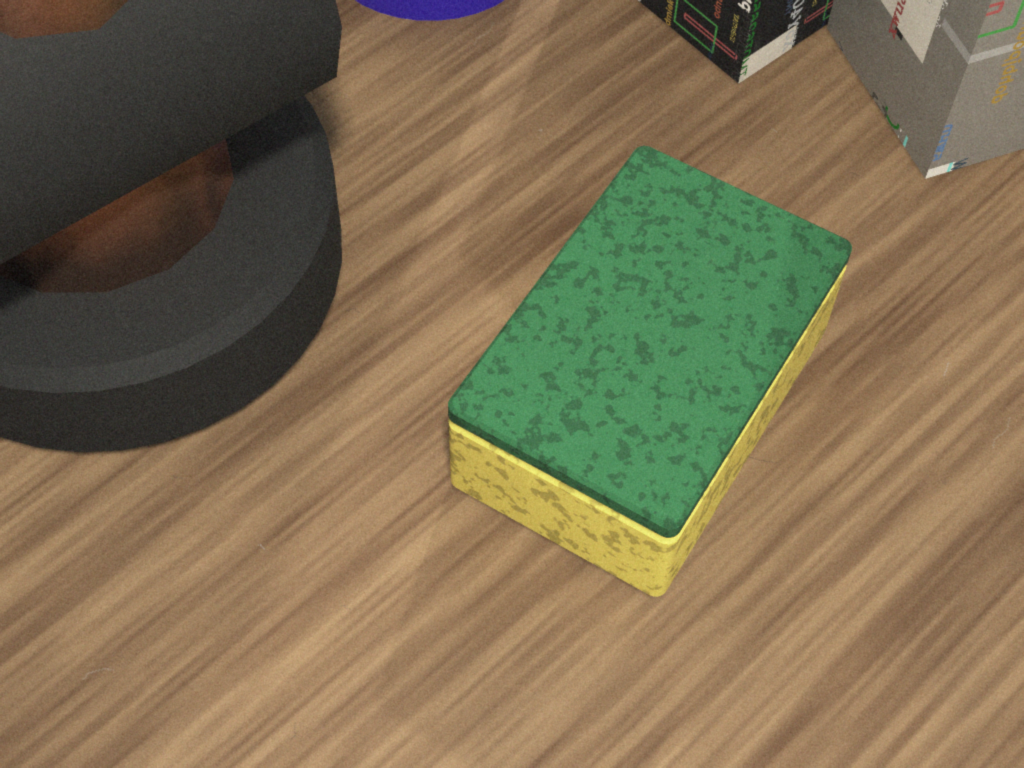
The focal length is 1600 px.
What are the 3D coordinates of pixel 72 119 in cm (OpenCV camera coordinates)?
(-8.3, -5.0, 30.3)

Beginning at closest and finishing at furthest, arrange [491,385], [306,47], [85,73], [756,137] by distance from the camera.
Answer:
[85,73], [306,47], [491,385], [756,137]

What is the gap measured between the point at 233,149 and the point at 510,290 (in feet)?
0.26

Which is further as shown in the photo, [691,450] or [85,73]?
[691,450]

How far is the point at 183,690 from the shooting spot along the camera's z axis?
351 millimetres

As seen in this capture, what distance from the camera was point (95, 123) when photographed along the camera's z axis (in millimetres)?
306

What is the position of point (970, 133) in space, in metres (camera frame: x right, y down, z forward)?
(0.120, -0.066, 0.419)

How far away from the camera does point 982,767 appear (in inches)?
13.58

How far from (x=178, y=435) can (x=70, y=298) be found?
41mm

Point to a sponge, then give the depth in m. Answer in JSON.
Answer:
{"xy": [644, 367], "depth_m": 0.353}

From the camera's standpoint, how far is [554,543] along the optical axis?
372 mm

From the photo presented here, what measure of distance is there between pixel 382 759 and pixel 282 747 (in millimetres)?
22

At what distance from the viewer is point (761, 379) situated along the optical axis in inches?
13.87

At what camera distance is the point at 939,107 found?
0.41 m

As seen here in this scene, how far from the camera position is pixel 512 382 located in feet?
1.15

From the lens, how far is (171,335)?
1.176 ft

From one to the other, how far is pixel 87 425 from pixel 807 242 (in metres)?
0.17

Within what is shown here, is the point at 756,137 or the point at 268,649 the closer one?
the point at 268,649
